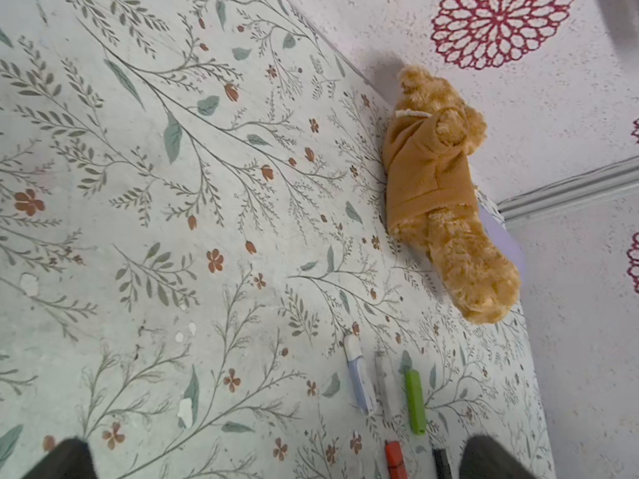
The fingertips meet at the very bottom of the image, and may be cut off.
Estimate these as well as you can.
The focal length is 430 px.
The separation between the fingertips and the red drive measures 37.0 cm.
